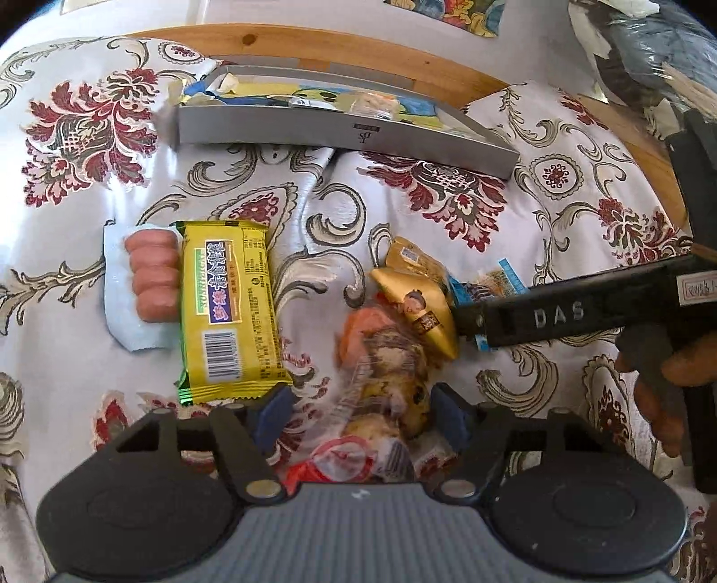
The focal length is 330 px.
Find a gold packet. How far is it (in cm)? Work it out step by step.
Pixel: (419, 298)
Edge pixels: (393, 269), (458, 347)
Apparent size = √((458 - 393)² + (347 - 269)²) = 102 px
Physical size ≈ 5.7 cm
Depth = focal length · physical size / apparent size = 330 · 5.7 / 102 = 18.4 cm
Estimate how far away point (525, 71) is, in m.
0.515
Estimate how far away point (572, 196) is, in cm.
31.0
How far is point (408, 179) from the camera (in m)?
0.279
